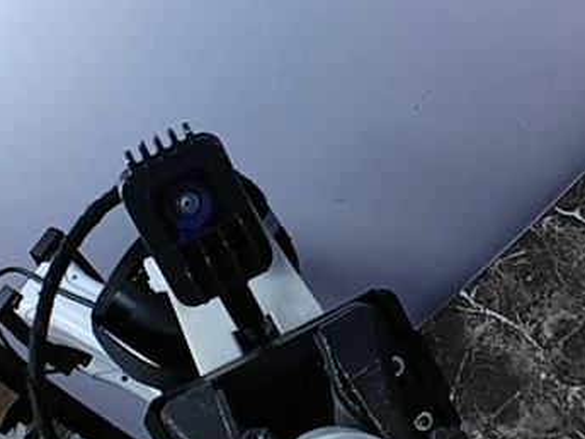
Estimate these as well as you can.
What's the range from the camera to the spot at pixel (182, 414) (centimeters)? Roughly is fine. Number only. 17
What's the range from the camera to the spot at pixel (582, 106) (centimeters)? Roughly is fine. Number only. 70
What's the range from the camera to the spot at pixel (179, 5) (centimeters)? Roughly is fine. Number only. 56
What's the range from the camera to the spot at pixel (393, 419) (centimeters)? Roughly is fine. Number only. 14
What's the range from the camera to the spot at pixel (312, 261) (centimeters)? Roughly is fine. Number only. 70
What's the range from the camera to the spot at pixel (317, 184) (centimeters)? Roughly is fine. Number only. 67
